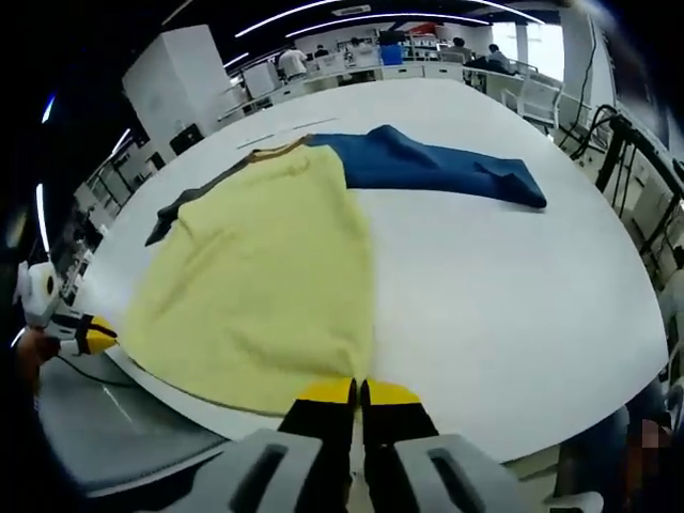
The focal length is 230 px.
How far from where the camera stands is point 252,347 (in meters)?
0.144

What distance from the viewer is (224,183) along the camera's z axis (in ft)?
1.071

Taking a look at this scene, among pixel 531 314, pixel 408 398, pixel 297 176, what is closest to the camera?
pixel 408 398

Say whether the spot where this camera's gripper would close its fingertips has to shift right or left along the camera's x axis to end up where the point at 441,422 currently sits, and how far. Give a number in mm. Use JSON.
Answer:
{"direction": "right", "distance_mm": 38}

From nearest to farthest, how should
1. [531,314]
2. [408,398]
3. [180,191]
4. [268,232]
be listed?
[408,398], [531,314], [268,232], [180,191]

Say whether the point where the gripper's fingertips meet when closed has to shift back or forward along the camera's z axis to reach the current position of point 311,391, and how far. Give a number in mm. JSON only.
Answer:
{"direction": "back", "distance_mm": 38}

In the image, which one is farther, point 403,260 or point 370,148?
point 370,148

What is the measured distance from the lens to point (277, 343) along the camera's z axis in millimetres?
141

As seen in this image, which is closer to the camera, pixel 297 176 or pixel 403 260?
pixel 403 260

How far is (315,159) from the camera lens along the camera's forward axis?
0.275 m

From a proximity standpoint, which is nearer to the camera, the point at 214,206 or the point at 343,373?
the point at 343,373

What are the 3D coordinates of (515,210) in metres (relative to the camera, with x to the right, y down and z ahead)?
(0.157, -0.063, 0.171)

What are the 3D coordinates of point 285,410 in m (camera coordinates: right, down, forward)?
(-0.041, 0.084, 0.116)

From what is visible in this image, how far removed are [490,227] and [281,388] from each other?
0.203 m

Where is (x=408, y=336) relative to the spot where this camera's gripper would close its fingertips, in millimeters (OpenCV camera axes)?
(23, -17, 6)

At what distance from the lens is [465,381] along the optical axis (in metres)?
0.109

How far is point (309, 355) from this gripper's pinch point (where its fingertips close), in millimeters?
39

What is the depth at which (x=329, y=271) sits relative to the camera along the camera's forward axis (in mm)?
170

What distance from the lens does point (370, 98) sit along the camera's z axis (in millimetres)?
499

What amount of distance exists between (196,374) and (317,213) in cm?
18.8

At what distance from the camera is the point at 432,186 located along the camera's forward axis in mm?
208

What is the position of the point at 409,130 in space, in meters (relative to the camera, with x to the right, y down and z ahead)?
(0.093, -0.236, 0.307)

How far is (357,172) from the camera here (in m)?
0.240

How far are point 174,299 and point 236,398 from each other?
0.154 metres

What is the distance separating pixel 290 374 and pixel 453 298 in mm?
118

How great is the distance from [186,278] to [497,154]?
42.7 cm

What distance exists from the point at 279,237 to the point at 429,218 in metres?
0.140
